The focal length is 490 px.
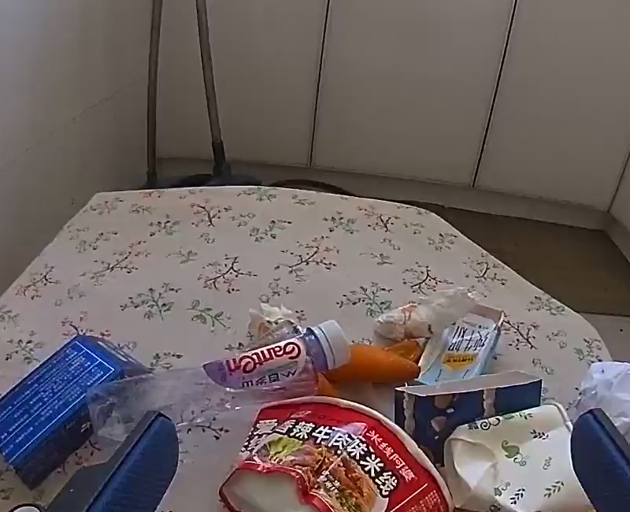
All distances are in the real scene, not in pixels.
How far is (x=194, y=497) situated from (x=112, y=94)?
82.4 centimetres

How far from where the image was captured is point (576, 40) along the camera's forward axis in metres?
0.921

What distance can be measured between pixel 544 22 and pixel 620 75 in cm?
24.2

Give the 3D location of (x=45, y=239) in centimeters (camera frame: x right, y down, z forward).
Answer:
(-44.7, -3.2, 71.3)

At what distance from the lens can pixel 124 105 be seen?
92.7 centimetres

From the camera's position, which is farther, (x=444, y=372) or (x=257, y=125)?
(x=257, y=125)

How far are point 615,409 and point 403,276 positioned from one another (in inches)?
10.04

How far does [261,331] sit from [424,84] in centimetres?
83.3

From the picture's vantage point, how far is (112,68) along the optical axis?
84.6 centimetres

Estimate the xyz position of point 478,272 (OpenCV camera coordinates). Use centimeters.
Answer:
(18.4, 1.7, 52.8)

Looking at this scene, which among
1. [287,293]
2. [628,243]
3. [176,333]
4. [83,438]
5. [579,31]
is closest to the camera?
[83,438]

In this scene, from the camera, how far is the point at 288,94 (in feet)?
3.513

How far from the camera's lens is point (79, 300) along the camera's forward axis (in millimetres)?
426

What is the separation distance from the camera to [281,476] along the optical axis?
241 mm

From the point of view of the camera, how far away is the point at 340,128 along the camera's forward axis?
110.6cm

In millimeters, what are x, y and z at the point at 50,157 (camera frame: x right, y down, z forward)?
(-437, -163, 700)

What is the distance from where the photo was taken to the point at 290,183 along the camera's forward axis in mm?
1196

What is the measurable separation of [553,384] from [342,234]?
27.7cm

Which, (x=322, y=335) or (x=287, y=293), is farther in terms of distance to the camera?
(x=287, y=293)

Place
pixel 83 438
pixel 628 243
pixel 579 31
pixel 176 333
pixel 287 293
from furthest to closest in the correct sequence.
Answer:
pixel 628 243 > pixel 579 31 > pixel 287 293 > pixel 176 333 > pixel 83 438

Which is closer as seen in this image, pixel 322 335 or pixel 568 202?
pixel 322 335

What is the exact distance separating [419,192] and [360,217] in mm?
668

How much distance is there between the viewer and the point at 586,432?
9.0cm
